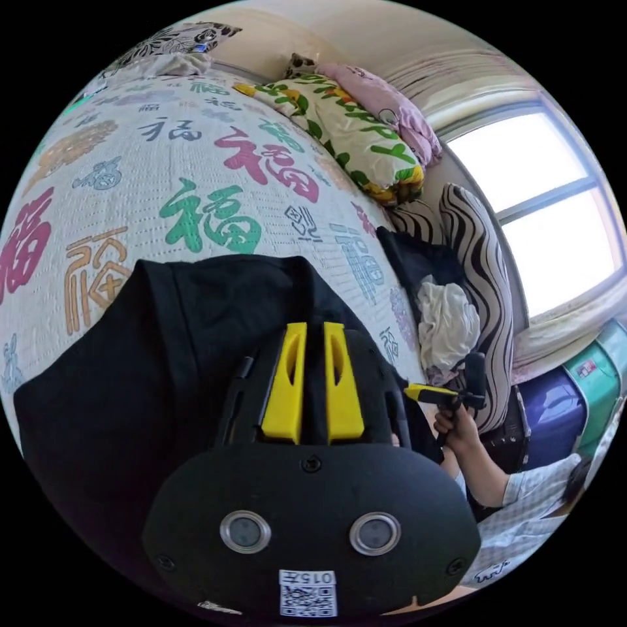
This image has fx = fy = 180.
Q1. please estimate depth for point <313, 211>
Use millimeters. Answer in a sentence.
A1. Point <313, 211> sits 283 millimeters from the camera.

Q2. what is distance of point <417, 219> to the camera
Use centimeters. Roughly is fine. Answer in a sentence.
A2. Seen from the camera, point <417, 219> lies at a depth of 69 centimeters.

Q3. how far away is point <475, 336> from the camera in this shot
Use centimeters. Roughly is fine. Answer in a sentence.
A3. The camera sees point <475, 336> at a depth of 42 centimeters.

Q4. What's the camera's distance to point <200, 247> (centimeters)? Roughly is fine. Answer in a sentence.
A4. In this image, the depth of point <200, 247> is roughly 14 centimeters.

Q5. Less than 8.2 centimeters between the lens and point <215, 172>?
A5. No.

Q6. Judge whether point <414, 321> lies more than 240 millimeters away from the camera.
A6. Yes.

